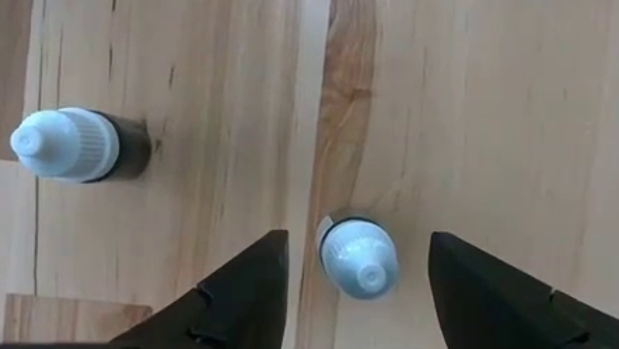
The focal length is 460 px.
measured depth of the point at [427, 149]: 139 mm
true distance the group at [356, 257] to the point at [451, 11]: 87 mm
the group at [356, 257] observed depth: 97 mm
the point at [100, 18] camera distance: 137 mm
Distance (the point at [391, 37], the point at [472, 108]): 34 mm
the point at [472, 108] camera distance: 140 mm
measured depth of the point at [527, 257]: 140 mm
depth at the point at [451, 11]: 139 mm
